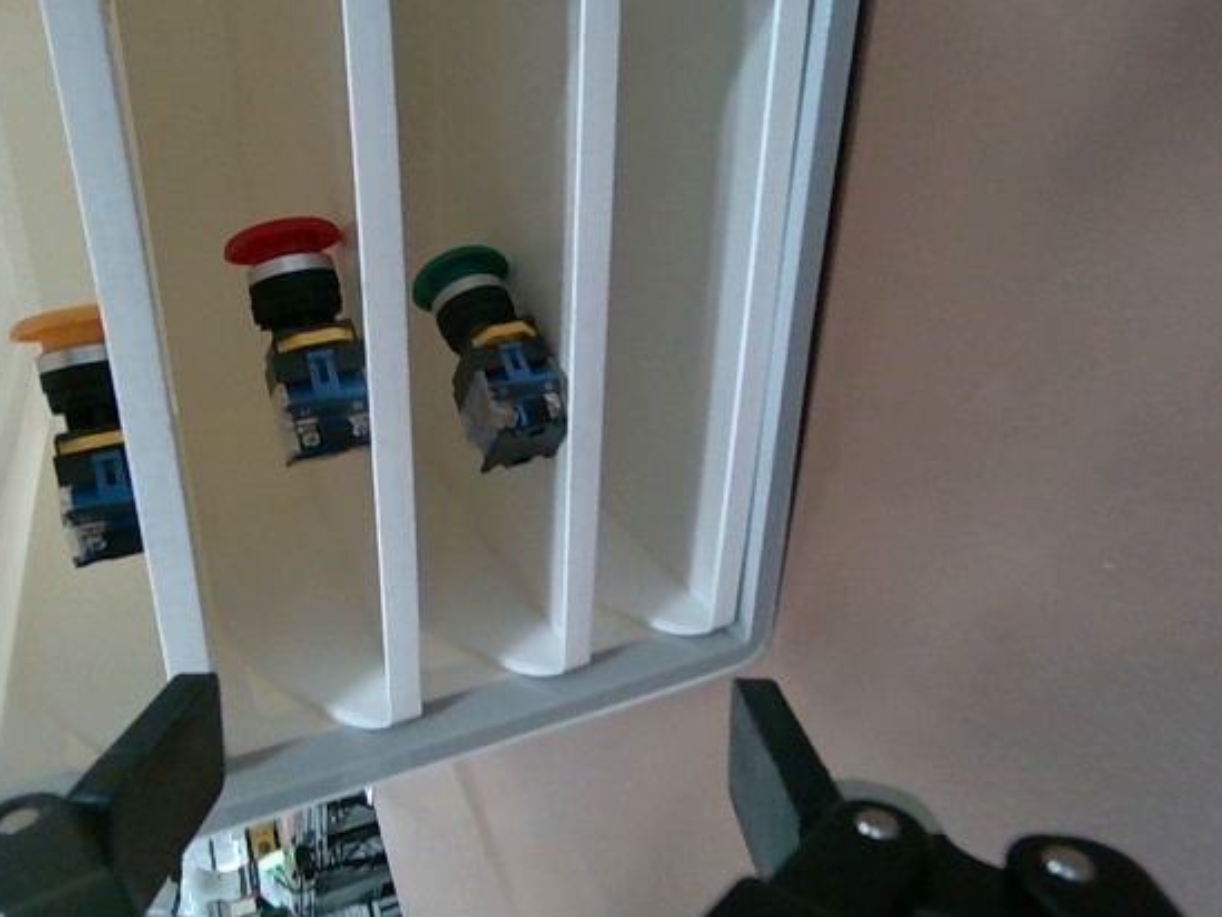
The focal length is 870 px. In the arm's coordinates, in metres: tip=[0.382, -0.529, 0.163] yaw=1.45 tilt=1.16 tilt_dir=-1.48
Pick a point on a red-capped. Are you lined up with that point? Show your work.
Red-capped: pixel (297, 234)
Where the gripper would land if it went straight down: (1064, 549)
Gap right in the picture ~ -0.155 m
Gap up in the picture ~ 0.080 m
Picture right, in the arm's axes = (cos(yaw), sin(yaw)) = (cos(1.45), sin(1.45)) = (0.121, 0.993)
Picture up, in the arm's axes = (-sin(yaw), cos(yaw)) = (-0.993, 0.121)
Move = gap right * picture right + gap up * picture up = -0.155 * (0.121, 0.993) + 0.080 * (-0.993, 0.121) = (-0.098, -0.144) m
New position = tip + move = (0.382, -0.529) + (-0.098, -0.144) = (0.284, -0.673) m
Length of the move = sqrt((-0.098)**2 + (-0.144)**2) = 0.174 m
Lined up (within 0.02 m)? 0.174 >= 0.02, so no
